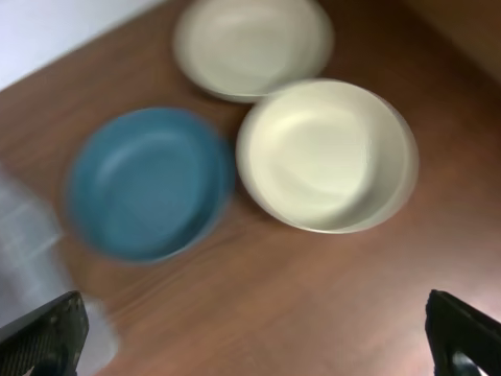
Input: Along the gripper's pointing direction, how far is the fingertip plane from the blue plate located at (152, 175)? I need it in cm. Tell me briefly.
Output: Still 35.6 centimetres.
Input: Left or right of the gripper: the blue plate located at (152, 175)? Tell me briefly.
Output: Left, no doubt.
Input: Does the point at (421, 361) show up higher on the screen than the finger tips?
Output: No.
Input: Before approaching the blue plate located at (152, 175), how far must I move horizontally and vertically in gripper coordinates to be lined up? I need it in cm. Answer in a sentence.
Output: Move 13.3 centimetres left and 10.8 centimetres down.
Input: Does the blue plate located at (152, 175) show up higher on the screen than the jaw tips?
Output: Yes.
